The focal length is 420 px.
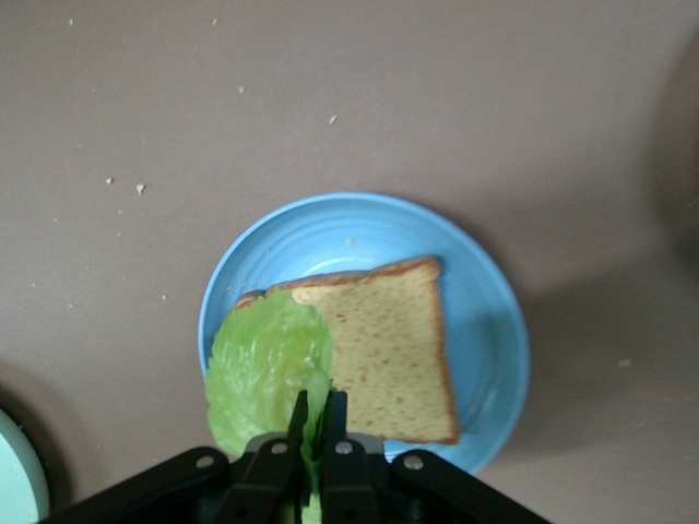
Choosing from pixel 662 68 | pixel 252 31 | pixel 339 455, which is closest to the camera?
pixel 339 455

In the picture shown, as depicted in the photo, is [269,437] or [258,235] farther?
[258,235]

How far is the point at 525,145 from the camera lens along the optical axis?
23.5cm

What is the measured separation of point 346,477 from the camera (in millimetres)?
102

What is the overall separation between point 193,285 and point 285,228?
89 millimetres

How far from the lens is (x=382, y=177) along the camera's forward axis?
255 millimetres

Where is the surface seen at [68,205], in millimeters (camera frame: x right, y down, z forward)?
(-207, -42, 305)

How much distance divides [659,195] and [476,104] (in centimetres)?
10.9

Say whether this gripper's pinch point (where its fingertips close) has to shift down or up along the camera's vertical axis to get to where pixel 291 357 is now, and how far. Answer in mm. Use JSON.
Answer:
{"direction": "up", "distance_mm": 25}

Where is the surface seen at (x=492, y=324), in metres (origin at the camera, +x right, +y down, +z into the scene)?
(0.080, 0.035, 0.242)

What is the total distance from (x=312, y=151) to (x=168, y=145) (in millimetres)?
100

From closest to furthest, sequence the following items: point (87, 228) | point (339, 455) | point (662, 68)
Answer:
1. point (339, 455)
2. point (662, 68)
3. point (87, 228)

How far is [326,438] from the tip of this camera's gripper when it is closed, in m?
0.040

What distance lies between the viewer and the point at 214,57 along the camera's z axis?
0.262 metres

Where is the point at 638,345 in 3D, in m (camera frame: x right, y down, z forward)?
(0.166, 0.047, 0.242)

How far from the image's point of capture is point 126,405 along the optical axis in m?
0.329

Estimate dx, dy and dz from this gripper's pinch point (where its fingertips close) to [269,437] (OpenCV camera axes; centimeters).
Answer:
(-1.4, -0.8, -3.8)

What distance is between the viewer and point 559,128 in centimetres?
22.9

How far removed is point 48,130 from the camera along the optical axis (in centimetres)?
29.6

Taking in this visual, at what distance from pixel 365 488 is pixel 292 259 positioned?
187mm

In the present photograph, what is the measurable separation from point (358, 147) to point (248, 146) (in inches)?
2.81

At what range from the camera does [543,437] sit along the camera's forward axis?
26.4cm

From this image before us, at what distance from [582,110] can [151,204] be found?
274 mm

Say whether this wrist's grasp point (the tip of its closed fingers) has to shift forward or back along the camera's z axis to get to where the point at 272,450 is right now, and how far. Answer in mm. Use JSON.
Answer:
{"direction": "back", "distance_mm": 47}

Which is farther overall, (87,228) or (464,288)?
(87,228)

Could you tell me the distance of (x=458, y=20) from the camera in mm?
230

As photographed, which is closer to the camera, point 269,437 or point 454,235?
point 269,437
